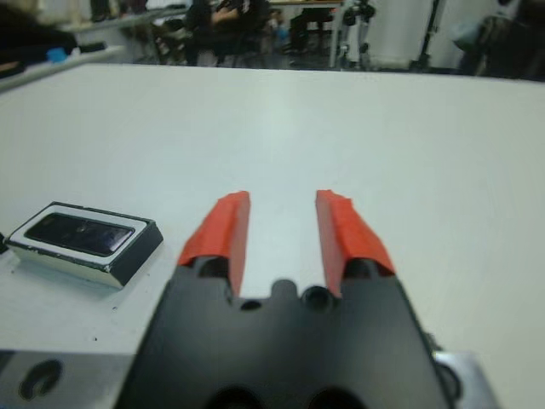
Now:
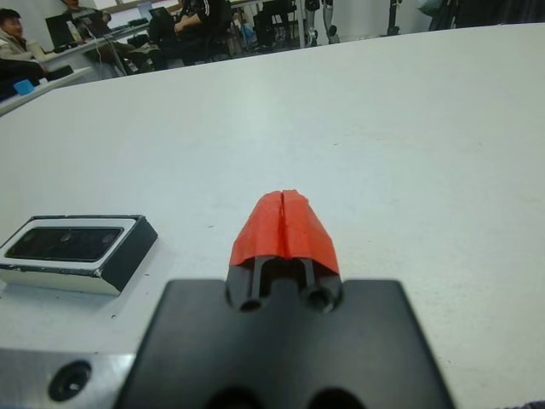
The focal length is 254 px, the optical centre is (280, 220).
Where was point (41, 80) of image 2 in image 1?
[74, 50]
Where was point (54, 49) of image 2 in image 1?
[92, 18]
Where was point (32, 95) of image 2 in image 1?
[64, 66]
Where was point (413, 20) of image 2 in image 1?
[445, 50]
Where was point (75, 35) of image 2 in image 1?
[115, 7]
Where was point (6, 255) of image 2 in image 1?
[25, 234]
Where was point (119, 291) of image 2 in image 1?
[122, 286]
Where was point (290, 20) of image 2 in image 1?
[325, 29]
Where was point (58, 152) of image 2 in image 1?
[82, 134]
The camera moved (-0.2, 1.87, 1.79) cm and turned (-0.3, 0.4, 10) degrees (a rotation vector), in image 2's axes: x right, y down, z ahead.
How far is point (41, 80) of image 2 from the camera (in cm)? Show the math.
In image 1: (74, 50)
Lens distortion: too large to triangulate
Depth by eye: about 89.1 cm
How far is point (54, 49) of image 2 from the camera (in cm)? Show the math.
In image 1: (92, 18)
Lens distortion: too large to triangulate
Depth by eye: about 171.2 cm
